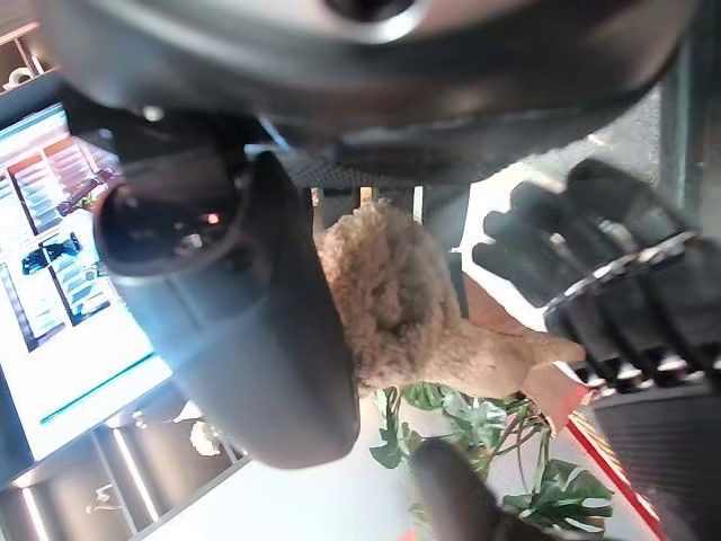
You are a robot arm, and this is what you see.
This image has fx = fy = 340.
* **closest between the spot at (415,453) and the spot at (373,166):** The spot at (373,166)
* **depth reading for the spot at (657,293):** 16.8 centimeters
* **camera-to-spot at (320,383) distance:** 8.2 centimeters
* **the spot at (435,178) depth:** 8.2 centimeters
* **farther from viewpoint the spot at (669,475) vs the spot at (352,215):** The spot at (669,475)
